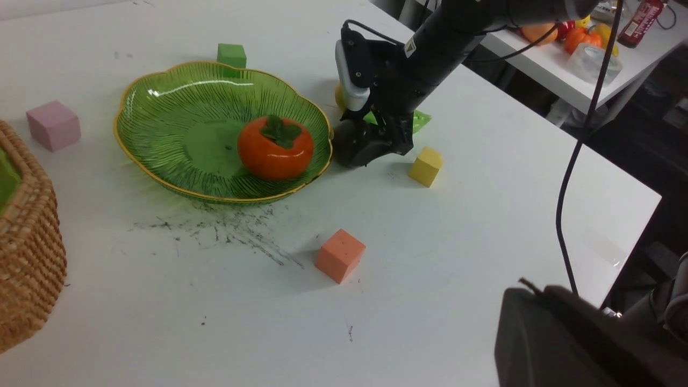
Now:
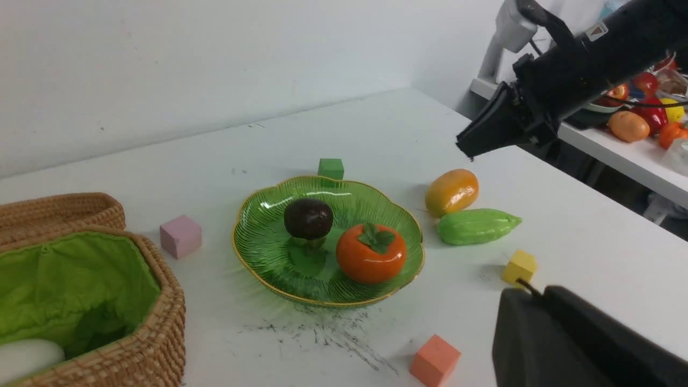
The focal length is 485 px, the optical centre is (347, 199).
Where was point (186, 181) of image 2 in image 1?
[59, 63]
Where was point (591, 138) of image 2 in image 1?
[503, 40]
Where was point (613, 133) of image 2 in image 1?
[523, 35]
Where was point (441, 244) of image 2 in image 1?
hidden
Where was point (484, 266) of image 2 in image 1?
[393, 163]
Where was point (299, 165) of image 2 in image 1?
[194, 50]
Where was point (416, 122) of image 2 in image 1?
[329, 12]
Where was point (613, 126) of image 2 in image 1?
[524, 28]
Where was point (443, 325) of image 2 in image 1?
[350, 220]
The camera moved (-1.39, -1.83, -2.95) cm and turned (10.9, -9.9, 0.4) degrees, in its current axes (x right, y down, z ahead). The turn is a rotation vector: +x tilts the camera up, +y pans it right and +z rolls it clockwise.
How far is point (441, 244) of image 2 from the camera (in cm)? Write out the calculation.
In image 1: hidden, so can't triangulate
Estimated depth ≈ 74.2 cm
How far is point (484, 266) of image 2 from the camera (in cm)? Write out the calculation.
In image 1: (393, 163)
Lens distortion: small
Corrected for the turn = (393, 163) rotated by (-10.9, 9.9, -0.4) degrees = (481, 256)
Disparity in y = 256 - 266 = -10 px
Pixels from centre = 256 - 199 = 57 px
Depth = (focal length × move down - pixels from centre × move ahead) / disparity = (485 × (-1.83) - 57 × (-2.95)) / (-10) = (-887.55 - (-168.15)) / (-10) = -719.4 / (-10) = 71.9 cm
